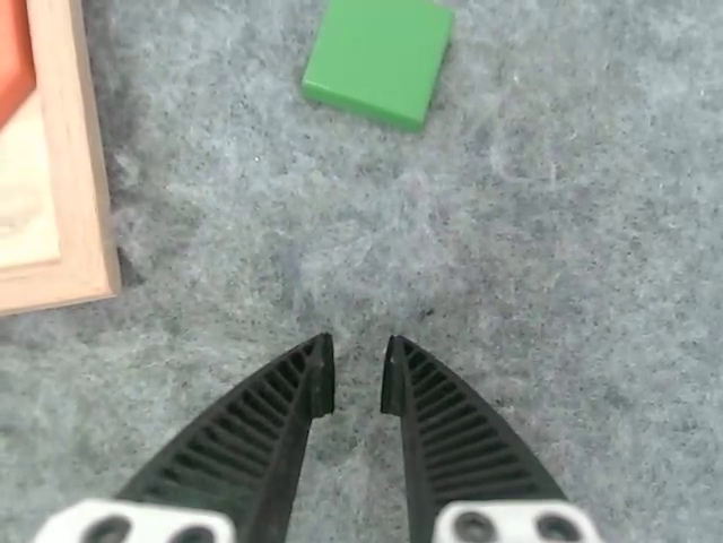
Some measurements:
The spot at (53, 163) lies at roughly 13.3 centimetres from the camera.
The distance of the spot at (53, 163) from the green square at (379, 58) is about 9.1 centimetres.
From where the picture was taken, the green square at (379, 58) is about 14.3 centimetres away.
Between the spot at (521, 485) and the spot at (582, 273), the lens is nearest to the spot at (521, 485).
